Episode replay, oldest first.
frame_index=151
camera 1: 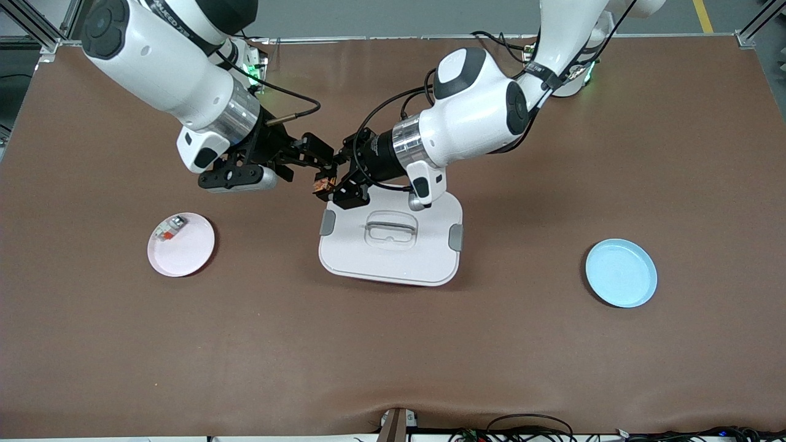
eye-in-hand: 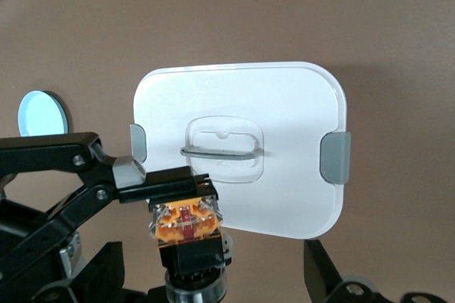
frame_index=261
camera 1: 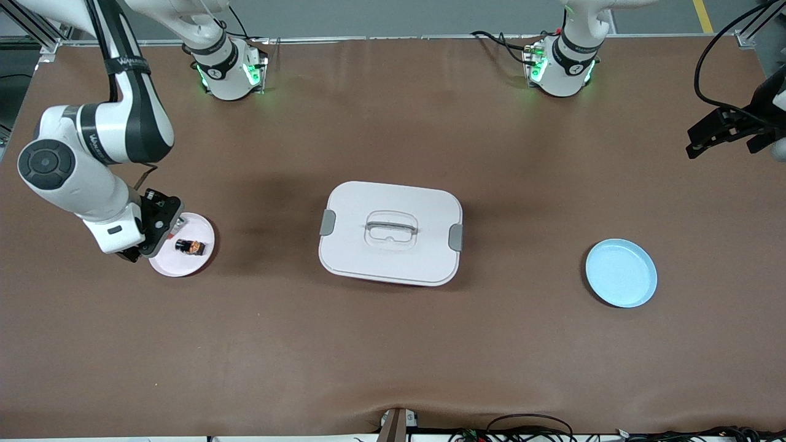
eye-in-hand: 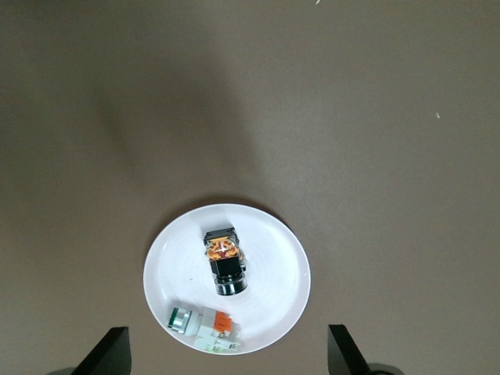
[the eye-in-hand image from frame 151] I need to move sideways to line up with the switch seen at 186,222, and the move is 2.7 cm to the left.
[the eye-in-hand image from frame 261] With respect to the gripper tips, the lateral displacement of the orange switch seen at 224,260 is 1.5 cm to the left.
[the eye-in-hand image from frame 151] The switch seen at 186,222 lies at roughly 24.7 cm from the camera.
